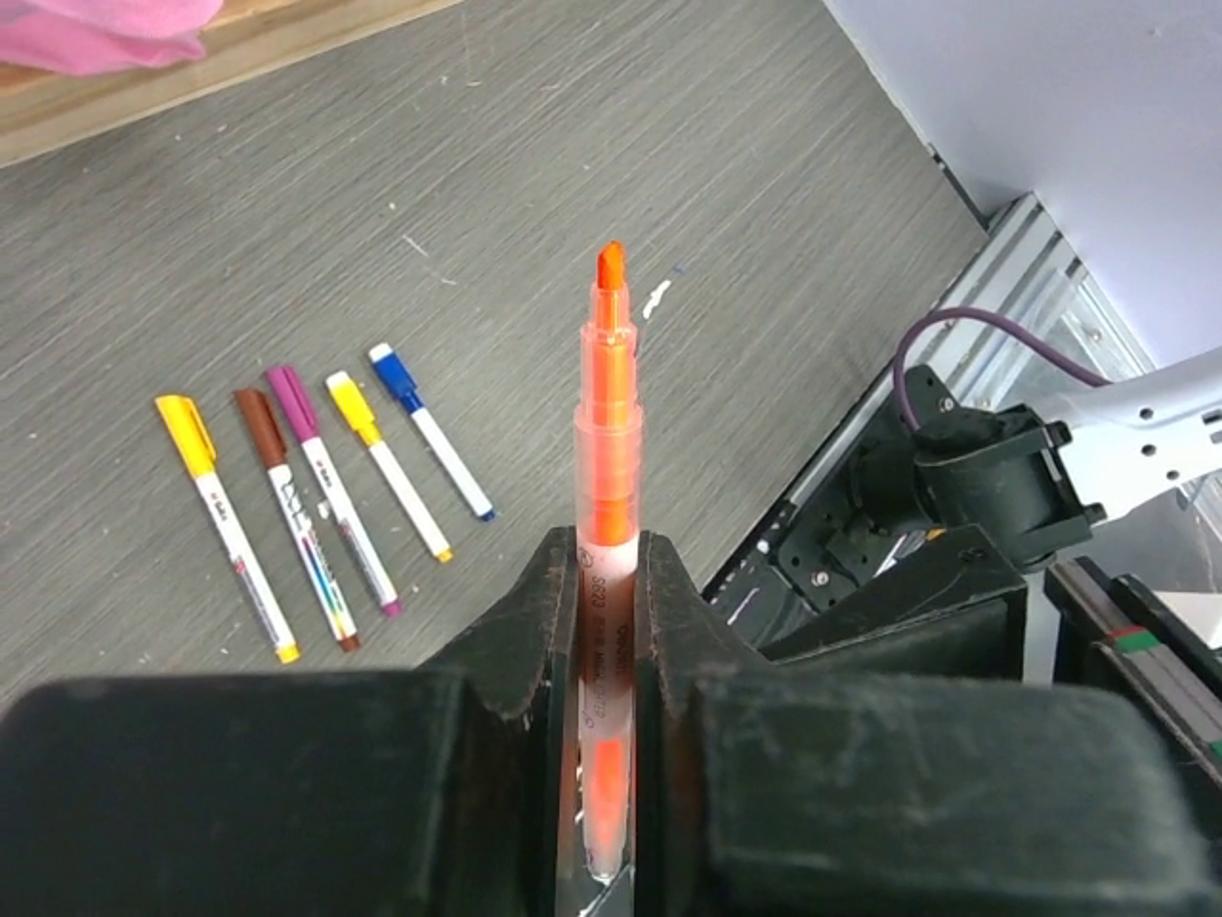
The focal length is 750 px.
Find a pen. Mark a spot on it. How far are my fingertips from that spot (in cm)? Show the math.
Where the fingertips would meet: pixel (600, 546), depth ≈ 14.9 cm
Pen: pixel (180, 415), depth ≈ 35.4 cm
Ahead = object depth - fingertip depth = 35.4 - 14.9 = 20.5 cm
Right of the fingertips ≈ -20.4 cm
Down from the fingertips ≈ -3.9 cm
Straight-line distance = √(ahead² + right² + down²) = √(20.5² + (-20.4)² + (-3.9)²) = 29.2 cm
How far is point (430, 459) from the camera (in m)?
0.409
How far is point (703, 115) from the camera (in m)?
0.506
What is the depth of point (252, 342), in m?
0.379
